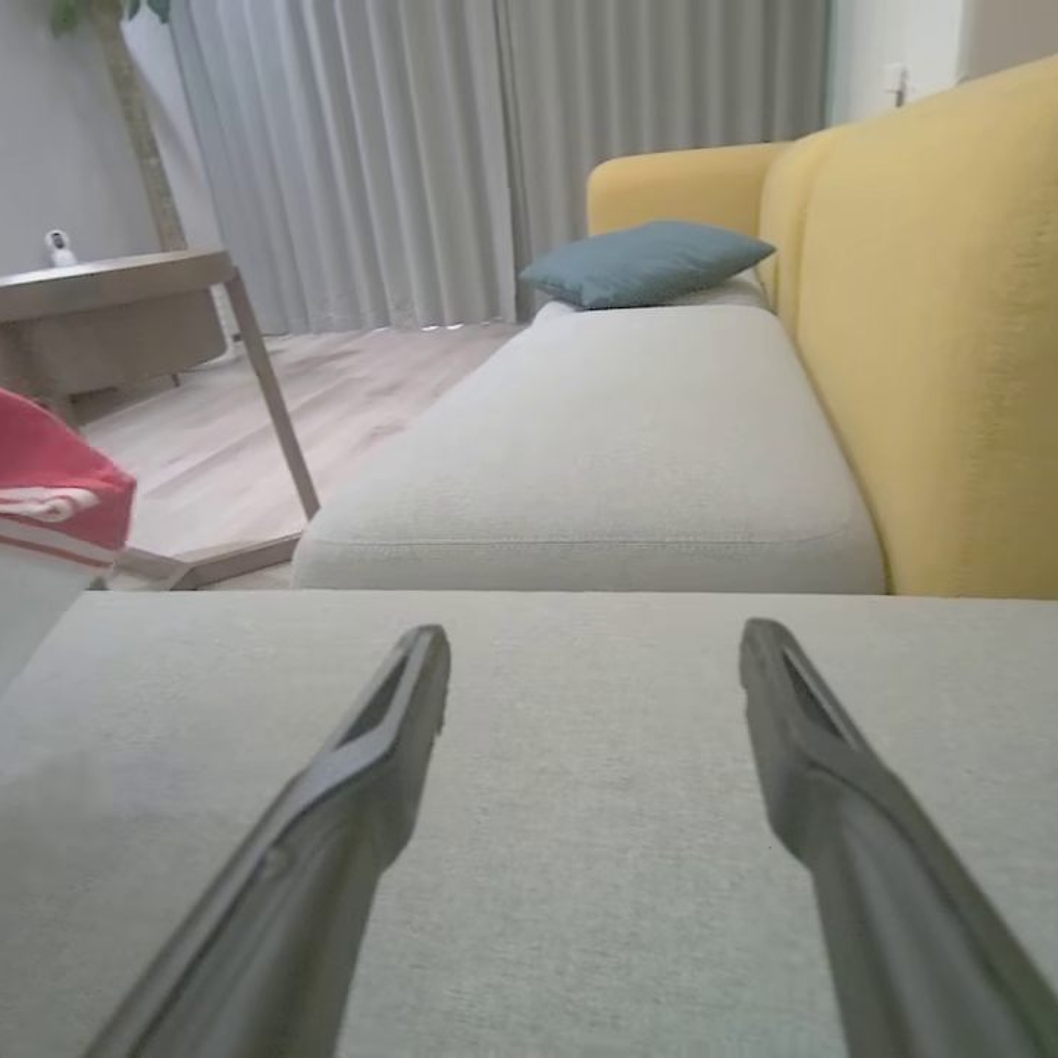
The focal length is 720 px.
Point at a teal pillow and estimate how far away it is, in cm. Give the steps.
Location: (625, 269)
Edge pixels: (544, 291), (753, 238)
Size in pixels = √((753 - 544)² + (291 - 238)²) = 216 px
Real size ≈ 51.0 cm
Distance from the camera = focal length · real size / size in pixels = 720 · 51.0 / 216 = 170.0 cm
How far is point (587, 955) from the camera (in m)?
0.243
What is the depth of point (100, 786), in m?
0.337
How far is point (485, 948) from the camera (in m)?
0.248
